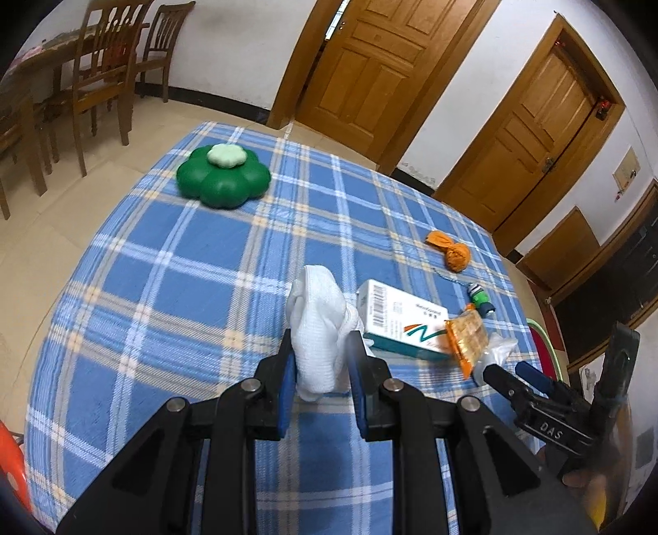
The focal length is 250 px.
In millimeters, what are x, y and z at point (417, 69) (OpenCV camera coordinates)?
(630, -1398, 1243)

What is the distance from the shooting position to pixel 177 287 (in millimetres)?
156

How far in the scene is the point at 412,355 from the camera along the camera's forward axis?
193 millimetres

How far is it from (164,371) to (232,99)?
2.00 metres

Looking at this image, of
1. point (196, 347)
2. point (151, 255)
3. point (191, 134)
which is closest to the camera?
point (196, 347)

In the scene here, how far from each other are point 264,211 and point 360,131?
184.2 cm

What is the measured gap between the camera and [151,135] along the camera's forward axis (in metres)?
1.12

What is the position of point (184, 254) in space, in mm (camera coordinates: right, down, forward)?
(-109, -14, 172)

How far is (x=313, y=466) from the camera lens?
119 millimetres

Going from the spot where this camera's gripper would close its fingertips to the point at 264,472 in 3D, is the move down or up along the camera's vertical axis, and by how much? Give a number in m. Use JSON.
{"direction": "down", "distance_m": 0.079}

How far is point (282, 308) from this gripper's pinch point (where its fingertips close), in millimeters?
59

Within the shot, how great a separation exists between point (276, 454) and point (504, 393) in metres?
0.18

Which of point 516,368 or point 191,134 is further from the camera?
point 191,134

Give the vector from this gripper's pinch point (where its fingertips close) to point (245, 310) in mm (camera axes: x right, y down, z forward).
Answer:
(-55, -9, 37)

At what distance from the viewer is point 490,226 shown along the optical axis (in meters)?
2.03

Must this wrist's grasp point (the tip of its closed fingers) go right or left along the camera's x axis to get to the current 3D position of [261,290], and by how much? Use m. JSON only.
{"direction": "left", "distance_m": 0.047}

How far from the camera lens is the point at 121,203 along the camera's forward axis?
0.17 metres

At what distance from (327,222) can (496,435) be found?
0.24m

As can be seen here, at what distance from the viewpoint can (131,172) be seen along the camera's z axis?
91.1 cm

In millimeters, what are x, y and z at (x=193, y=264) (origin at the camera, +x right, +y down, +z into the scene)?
(-100, -6, 171)

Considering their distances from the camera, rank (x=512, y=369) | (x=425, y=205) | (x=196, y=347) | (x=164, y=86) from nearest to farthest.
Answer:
(x=196, y=347)
(x=512, y=369)
(x=425, y=205)
(x=164, y=86)

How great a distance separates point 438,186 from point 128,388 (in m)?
1.97

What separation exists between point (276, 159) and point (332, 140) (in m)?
1.79

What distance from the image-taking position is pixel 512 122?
127.5cm

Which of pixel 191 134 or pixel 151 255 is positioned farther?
pixel 191 134

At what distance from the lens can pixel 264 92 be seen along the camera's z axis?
1.42 metres

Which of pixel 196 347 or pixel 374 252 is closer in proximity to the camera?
pixel 196 347
